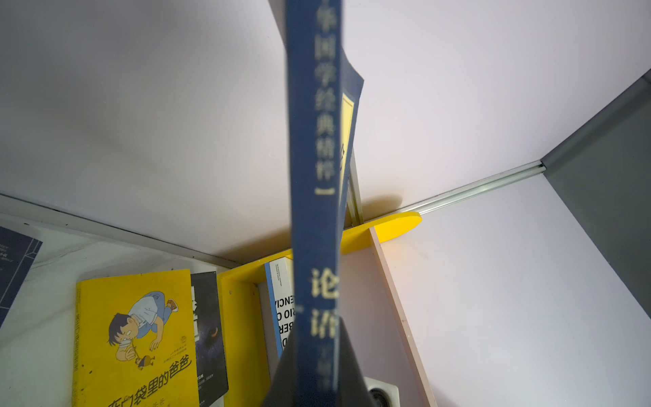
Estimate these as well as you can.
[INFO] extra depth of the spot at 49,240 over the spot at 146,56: 91 mm
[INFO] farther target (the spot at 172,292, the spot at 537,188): The spot at 537,188
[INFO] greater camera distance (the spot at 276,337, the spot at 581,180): The spot at 581,180
